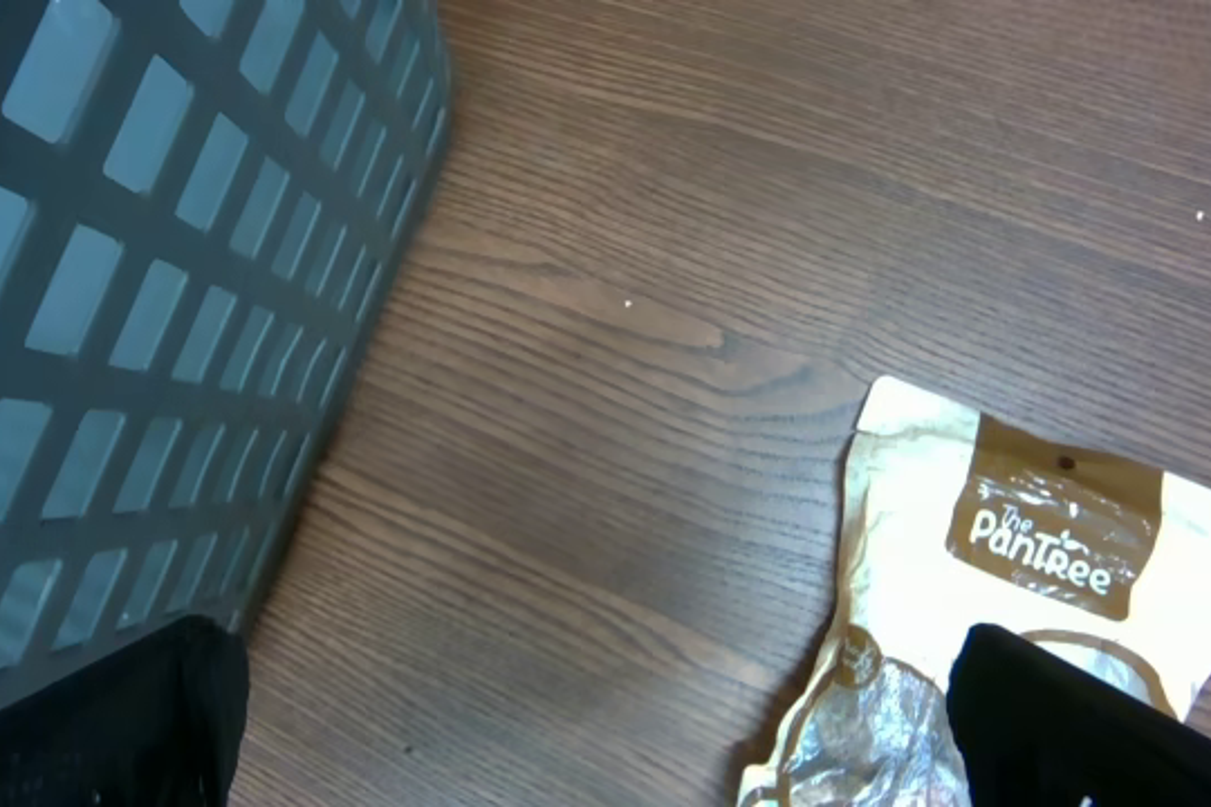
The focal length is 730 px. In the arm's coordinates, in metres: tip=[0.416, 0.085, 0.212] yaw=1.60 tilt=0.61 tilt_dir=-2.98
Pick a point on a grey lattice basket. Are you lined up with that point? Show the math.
Grey lattice basket: at (149, 160)
Where the gripper would land, going straight down: (628, 559)
Error right in the image ≈ -0.093 m
Error up in the image ≈ 0.091 m
Image right, in the arm's axes = (cos(yaw), sin(yaw)) = (cos(1.60), sin(1.60)) = (-0.029, 1.000)
Image up, in the arm's axes = (-sin(yaw), cos(yaw)) = (-1.000, -0.029)
Move = error right × image right + error up × image up = -0.093 × (-0.029, 1.000) + 0.091 × (-1.000, -0.029) = (-0.088, -0.096) m
Target = tip + move = (0.416, 0.085) + (-0.088, -0.096) = (0.328, -0.011) m
Length of the move = √((-0.088)² + (-0.096)²) = 0.130 m
Lined up (within 0.02 m)? 0.130 ≥ 0.02, so no
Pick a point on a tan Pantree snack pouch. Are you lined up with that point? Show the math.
Tan Pantree snack pouch: at (1012, 530)
Where the gripper would land, going straight down: (628, 559)
Error right in the image ≈ 0.146 m
Error up in the image ≈ 0.014 m
Image right, in the arm's axes = (cos(yaw), sin(yaw)) = (cos(1.60), sin(1.60)) = (-0.029, 1.000)
Image up, in the arm's axes = (-sin(yaw), cos(yaw)) = (-1.000, -0.029)
Move = error right × image right + error up × image up = 0.146 × (-0.029, 1.000) + 0.014 × (-1.000, -0.029) = (-0.018, 0.146) m
Target = tip + move = (0.416, 0.085) + (-0.018, 0.146) = (0.398, 0.231) m
Length of the move = √((-0.018)² + 0.146²) = 0.147 m
Lined up (within 0.02 m)? 0.147 ≥ 0.02, so no
